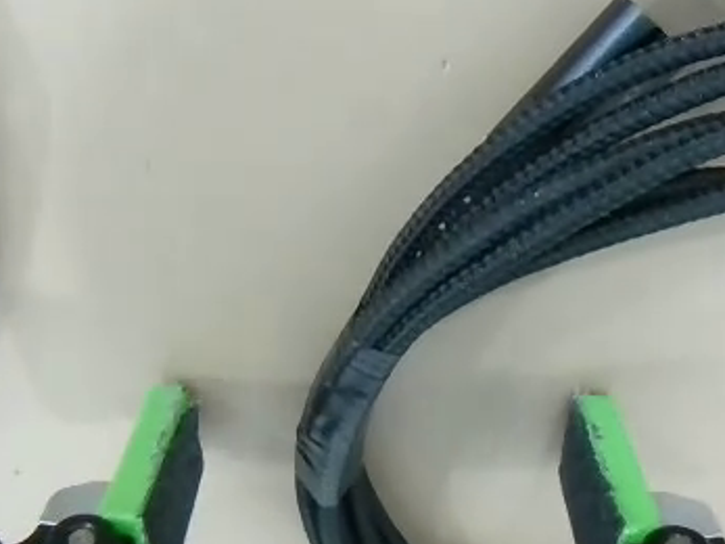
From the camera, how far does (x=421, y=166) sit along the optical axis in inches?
4.88

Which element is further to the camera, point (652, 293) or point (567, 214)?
point (652, 293)

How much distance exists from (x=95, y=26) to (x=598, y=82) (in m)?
0.080

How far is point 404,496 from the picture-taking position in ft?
0.534

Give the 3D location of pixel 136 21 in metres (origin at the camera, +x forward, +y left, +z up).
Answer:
(0.115, 0.037, 0.040)

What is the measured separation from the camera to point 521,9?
11.0cm

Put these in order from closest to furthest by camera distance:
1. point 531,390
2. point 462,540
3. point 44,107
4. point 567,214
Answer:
point 567,214
point 44,107
point 531,390
point 462,540

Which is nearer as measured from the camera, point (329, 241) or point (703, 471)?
point (329, 241)

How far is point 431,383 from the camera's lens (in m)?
0.147

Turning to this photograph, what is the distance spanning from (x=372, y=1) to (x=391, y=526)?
0.108 meters

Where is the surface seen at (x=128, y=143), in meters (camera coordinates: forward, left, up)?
(0.126, 0.041, 0.021)

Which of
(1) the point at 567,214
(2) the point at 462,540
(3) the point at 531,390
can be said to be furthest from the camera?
(2) the point at 462,540

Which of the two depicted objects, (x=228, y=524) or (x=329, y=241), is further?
(x=228, y=524)

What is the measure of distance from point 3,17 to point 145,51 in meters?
0.028

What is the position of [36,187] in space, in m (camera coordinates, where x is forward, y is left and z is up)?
(0.132, 0.061, 0.015)

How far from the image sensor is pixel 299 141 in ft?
0.405

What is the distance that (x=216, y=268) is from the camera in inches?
5.40

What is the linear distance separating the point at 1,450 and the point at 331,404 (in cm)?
9.5

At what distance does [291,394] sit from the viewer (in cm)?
15.0

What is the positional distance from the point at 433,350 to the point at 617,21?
7.0 centimetres

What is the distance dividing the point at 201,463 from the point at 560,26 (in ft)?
0.347

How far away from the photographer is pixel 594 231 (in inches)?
4.31

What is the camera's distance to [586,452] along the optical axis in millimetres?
125
